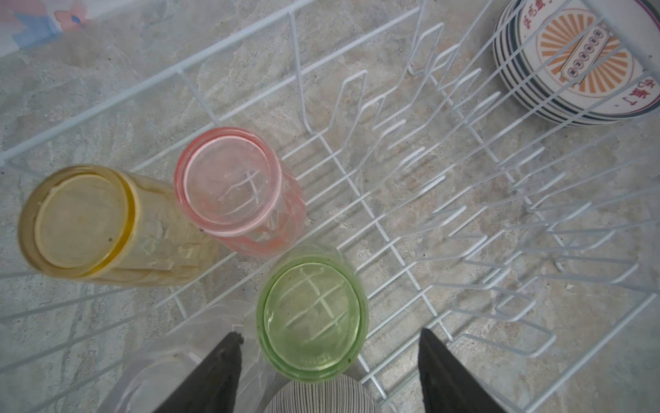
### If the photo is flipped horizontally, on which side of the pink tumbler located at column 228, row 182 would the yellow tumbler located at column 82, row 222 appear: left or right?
right

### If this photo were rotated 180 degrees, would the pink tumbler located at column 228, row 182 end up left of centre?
no

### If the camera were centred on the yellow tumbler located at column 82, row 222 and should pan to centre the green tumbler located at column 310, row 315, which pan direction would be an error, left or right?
left

